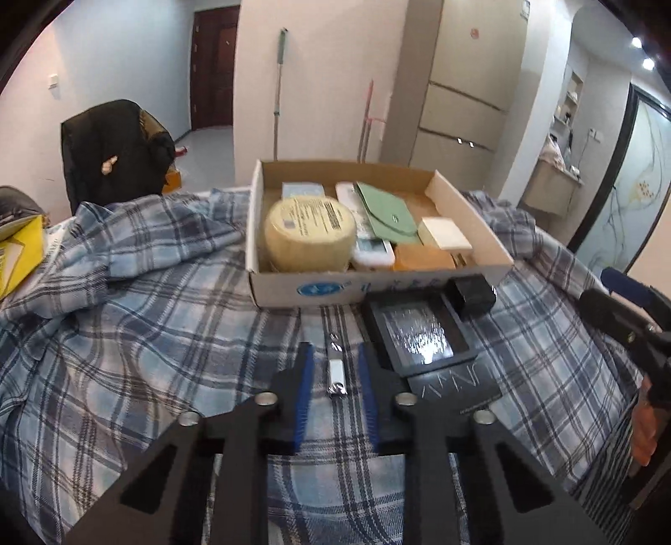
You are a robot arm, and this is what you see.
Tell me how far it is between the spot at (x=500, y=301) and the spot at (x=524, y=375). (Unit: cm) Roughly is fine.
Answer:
9 cm.
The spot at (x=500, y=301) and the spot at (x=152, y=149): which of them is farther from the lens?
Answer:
The spot at (x=152, y=149).
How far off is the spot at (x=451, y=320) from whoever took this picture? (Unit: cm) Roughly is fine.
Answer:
18 cm.
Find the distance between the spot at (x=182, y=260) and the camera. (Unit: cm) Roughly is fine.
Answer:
21 cm.
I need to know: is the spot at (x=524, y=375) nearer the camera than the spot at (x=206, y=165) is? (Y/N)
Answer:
Y.
